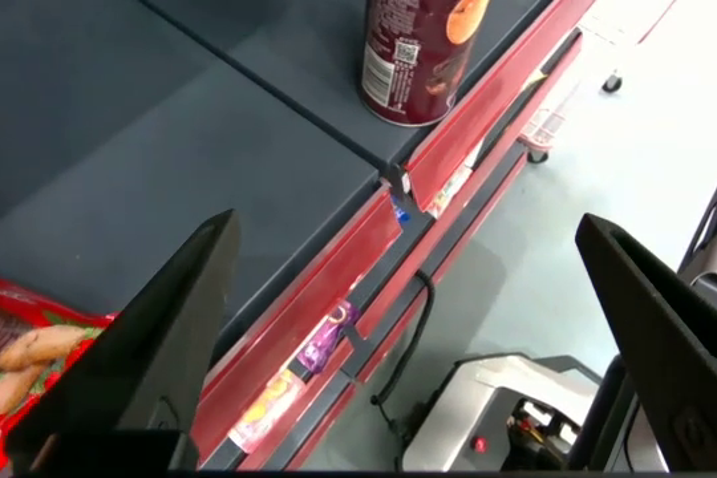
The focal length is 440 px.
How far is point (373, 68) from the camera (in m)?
0.26
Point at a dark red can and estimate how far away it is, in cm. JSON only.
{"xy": [422, 31], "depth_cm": 22.2}
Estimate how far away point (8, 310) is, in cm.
16.9
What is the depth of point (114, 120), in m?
0.26
